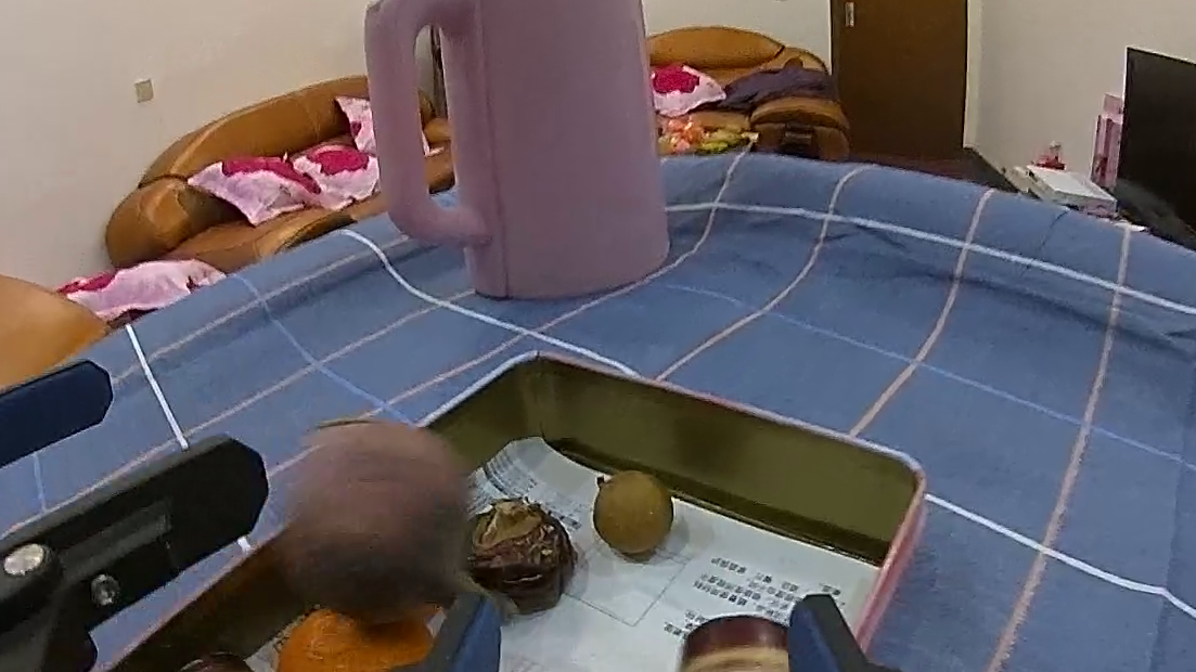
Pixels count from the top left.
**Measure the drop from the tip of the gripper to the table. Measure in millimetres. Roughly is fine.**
The drop is 54mm.

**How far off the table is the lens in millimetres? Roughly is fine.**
It's 160mm up.

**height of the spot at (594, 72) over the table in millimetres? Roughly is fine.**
Its height is 127mm.

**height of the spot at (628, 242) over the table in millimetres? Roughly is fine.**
Its height is 20mm.

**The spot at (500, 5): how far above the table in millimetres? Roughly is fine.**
Its height is 174mm.

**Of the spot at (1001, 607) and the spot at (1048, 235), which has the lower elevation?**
The spot at (1001, 607) is lower.

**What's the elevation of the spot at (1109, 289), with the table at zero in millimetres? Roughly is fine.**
Its height is 39mm.

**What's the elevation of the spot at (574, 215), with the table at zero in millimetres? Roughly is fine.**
It's 44mm up.

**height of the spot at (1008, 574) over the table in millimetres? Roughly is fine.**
Its height is 0mm.

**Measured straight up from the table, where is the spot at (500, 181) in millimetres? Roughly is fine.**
It's 70mm up.

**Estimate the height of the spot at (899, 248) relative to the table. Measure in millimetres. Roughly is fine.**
Its height is 27mm.

